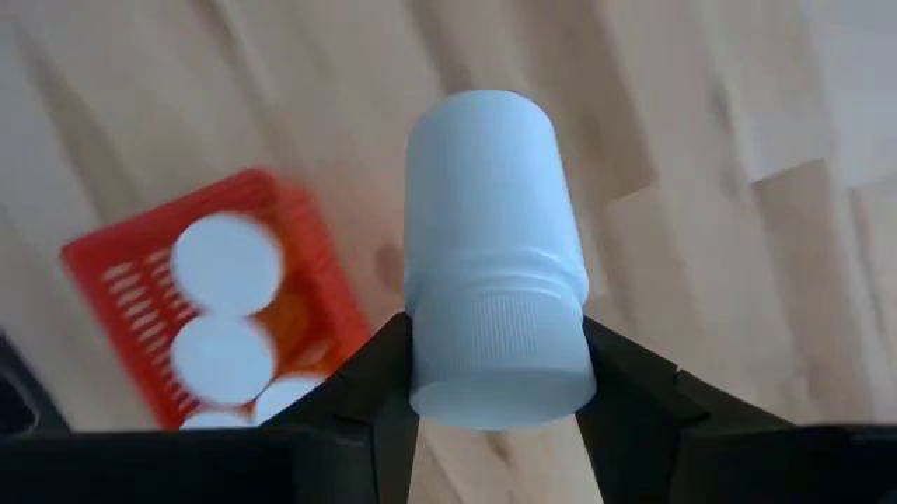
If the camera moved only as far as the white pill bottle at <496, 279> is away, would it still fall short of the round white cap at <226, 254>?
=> Yes.
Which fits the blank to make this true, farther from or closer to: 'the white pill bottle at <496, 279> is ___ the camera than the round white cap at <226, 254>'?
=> Closer to.
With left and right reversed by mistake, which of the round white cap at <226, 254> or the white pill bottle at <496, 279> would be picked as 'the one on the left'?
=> The white pill bottle.
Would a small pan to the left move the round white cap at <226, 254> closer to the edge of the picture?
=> No.
